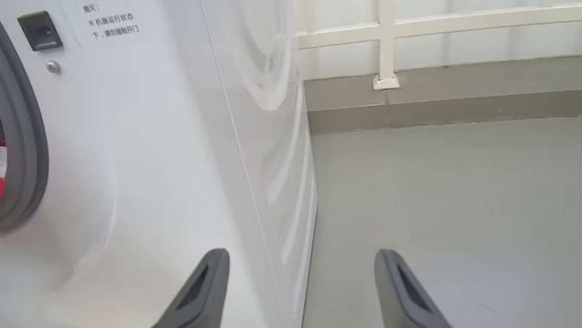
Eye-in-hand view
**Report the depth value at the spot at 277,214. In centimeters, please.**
43.1 cm.

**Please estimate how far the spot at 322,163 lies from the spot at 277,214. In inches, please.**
About 21.7 in.

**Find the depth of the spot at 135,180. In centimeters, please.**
About 27.5 cm.

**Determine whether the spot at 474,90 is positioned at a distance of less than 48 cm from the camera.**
no

